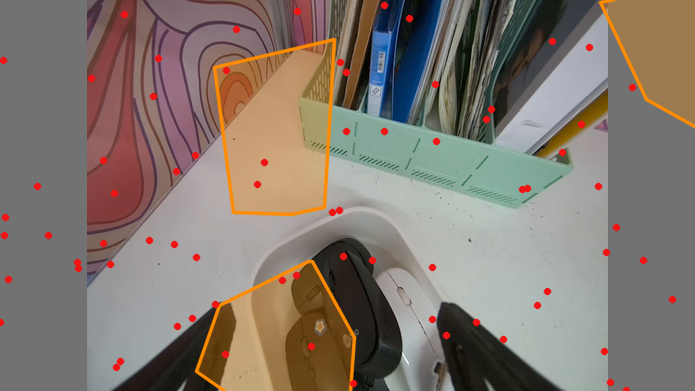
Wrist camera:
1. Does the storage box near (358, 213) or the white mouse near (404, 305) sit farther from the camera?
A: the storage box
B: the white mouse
A
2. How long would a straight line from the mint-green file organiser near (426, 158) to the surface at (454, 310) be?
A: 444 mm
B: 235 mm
B
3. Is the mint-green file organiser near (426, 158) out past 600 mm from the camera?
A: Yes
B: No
B
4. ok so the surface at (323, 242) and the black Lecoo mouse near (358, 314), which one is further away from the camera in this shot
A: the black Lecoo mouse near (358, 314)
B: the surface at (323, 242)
B
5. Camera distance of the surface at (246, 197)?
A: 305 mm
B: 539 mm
A
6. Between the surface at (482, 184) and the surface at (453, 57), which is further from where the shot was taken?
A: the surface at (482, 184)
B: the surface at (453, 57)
A
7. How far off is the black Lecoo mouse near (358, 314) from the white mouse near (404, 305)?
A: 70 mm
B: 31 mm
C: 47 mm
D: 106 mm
C
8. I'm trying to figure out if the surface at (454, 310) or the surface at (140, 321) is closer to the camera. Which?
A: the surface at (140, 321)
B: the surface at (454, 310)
B
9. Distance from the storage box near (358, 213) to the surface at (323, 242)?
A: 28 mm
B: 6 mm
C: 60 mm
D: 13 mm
C
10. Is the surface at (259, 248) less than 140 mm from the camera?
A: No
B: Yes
A
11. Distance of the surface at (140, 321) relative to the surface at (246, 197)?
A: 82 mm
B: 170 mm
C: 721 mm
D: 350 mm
B
